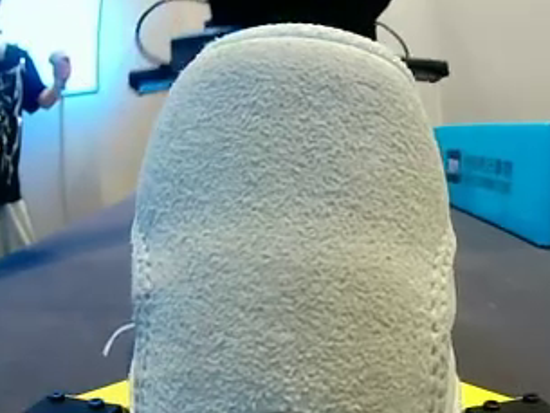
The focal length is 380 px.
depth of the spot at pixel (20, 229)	126.1 cm
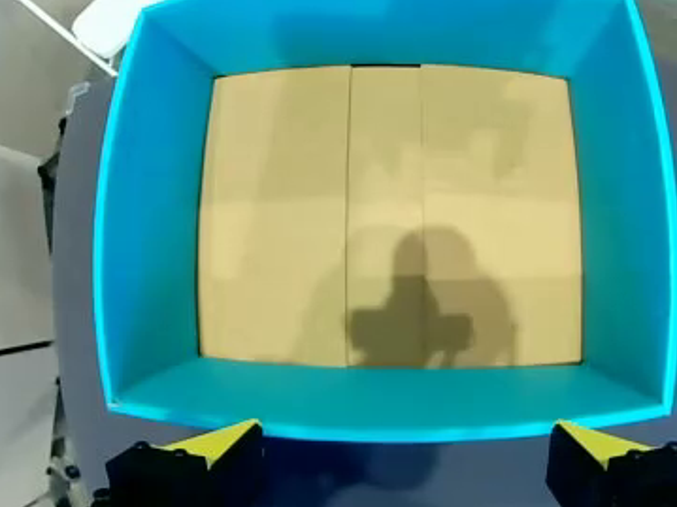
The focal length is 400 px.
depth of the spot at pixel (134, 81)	25.3 cm
